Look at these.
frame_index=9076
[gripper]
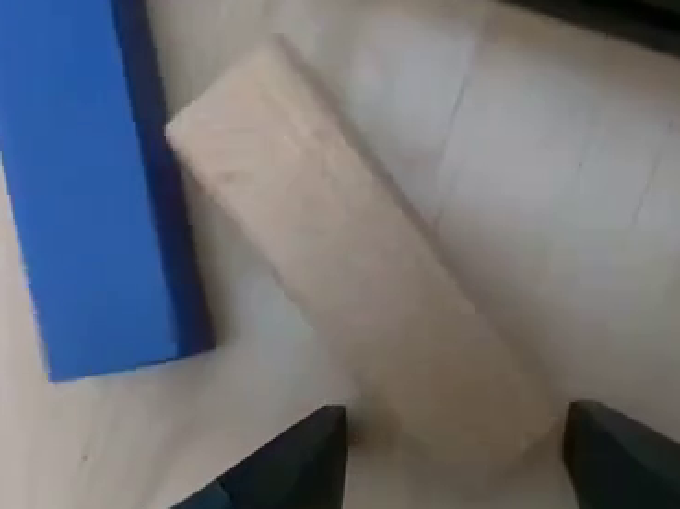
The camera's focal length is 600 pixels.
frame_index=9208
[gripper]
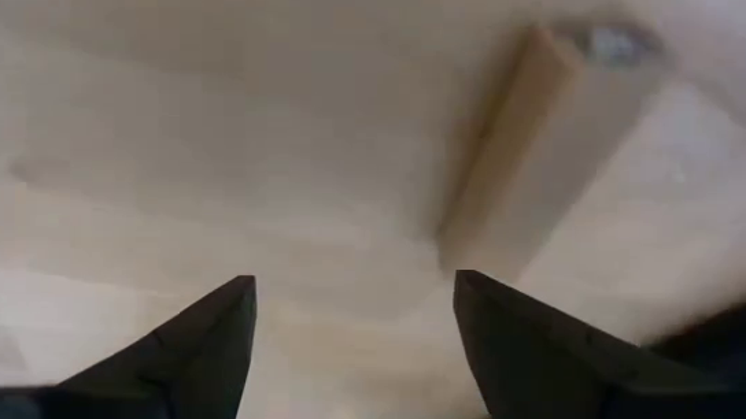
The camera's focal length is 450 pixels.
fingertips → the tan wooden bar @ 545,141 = 0.054 m
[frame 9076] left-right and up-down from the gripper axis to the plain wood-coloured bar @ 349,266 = 0.019 m to the left / 0.030 m up
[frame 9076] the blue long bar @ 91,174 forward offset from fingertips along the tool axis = 0.005 m
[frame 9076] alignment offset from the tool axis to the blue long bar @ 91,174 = 0.062 m to the left / 0.044 m up
